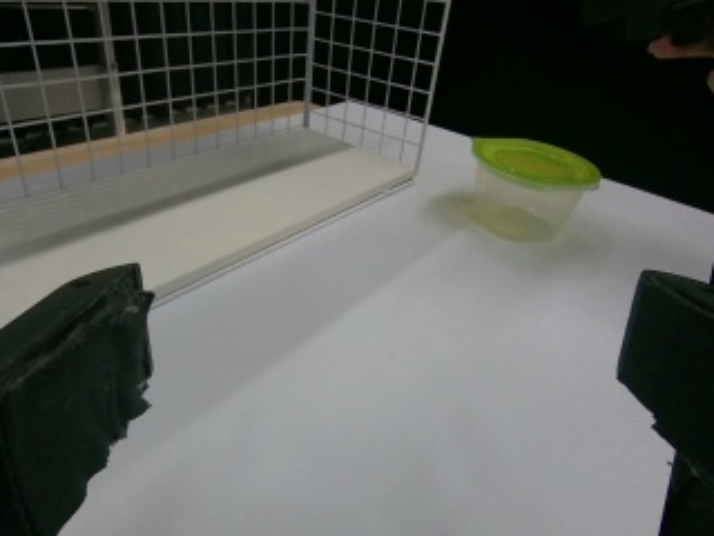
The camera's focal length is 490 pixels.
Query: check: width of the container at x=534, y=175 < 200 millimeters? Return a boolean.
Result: true
